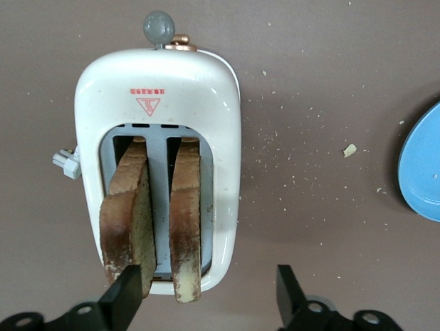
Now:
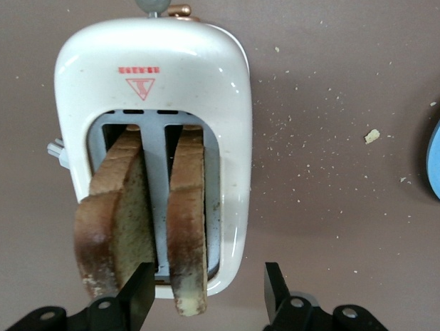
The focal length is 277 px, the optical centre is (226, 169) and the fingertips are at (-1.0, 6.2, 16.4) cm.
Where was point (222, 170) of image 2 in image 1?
[215, 176]
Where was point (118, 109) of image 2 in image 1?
[128, 123]
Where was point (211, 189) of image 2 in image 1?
[206, 193]
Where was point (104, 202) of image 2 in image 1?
[124, 200]
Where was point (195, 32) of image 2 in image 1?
[194, 61]
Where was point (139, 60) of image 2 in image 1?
[148, 83]
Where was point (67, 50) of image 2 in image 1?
[87, 74]
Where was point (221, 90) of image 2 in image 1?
[215, 108]
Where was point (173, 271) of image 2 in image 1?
[173, 257]
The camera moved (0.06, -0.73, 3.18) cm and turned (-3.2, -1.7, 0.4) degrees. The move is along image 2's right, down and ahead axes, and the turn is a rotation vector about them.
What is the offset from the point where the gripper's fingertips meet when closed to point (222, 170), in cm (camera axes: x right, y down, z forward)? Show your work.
Match in image 1: (215, 176)
Lens distortion: small
With the camera's turn undone = (215, 176) rotated by (3.2, 1.7, -0.4) degrees = (223, 161)
Disparity in y = 161 - 170 = -9 px, too small to triangulate
Estimated depth ≈ 18.5 cm
Right of the camera = (x - centre x) × depth / focal length = (222 - 226) × 18.5 / 277 = -0.3 cm
Down from the camera = (y - centre y) × depth / focal length = (170 - 169) × 18.5 / 277 = 0.1 cm
From the fingertips = (right, down, depth) - fingertips = (-0.3, 0.1, 18.5) - (-1.0, 6.2, 16.4) = (0.7, -6.1, 2.1) cm
Between the fingers? no
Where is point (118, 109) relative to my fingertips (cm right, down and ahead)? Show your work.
Match in image 1: (128, 123)
Lens distortion: small
With the camera's turn undone = (128, 123) rotated by (3.2, 1.7, -0.4) degrees = (136, 108)
Disparity in x = 136 - 118 = 18 px
Pixels from centre = 136 - 226 = -90 px
Depth = (focal length × move right - pixels from centre × move ahead) / disparity = (277 × 0.06 - (-90) × 3.18) / 18 = (16.62 - (-286.2)) / 18 = 302.82 / 18 = 16.8 cm
Right of the camera = (x - centre x) × depth / focal length = (118 - 226) × 16.8 / 277 = -6.6 cm
Down from the camera = (y - centre y) × depth / focal length = (109 - 169) × 16.8 / 277 = -3.6 cm
From the fingertips = (right, down, depth) - fingertips = (-6.6, -3.6, 16.8) - (-1.0, 6.2, 16.4) = (-5.6, -9.8, 0.4) cm
Between the fingers? no
